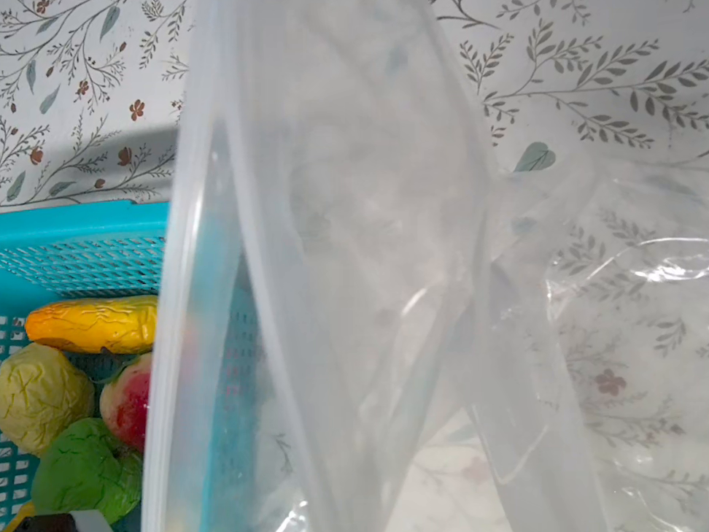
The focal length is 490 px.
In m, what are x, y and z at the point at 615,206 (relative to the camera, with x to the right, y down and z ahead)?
(0.156, -0.033, 0.296)

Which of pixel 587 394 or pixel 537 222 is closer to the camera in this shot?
pixel 587 394

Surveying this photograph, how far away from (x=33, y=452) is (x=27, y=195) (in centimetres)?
22.7

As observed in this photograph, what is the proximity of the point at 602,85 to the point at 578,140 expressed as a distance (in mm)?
35

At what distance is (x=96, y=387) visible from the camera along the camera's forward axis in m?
0.393

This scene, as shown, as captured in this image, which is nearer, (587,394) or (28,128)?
(587,394)

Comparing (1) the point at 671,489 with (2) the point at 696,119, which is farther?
(2) the point at 696,119

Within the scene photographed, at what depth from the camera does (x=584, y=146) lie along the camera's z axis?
0.308m

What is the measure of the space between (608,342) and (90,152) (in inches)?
17.14

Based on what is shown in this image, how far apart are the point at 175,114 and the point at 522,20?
0.277m

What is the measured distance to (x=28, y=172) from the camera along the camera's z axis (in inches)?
18.30

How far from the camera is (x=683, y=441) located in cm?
26.2

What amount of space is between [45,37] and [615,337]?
1.810ft

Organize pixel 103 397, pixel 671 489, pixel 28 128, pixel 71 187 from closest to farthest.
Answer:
pixel 671 489 < pixel 103 397 < pixel 71 187 < pixel 28 128

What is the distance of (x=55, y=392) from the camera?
0.349 metres

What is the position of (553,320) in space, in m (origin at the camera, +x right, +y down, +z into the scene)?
(0.119, 0.031, 0.292)

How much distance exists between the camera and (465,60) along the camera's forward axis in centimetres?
34.3

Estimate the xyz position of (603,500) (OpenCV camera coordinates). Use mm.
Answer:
(140, 123, 268)

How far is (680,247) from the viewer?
281 mm

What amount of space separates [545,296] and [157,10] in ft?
1.298

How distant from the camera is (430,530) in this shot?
29.6cm

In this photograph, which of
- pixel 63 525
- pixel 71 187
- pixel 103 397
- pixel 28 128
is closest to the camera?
pixel 63 525

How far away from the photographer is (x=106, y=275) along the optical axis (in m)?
0.359
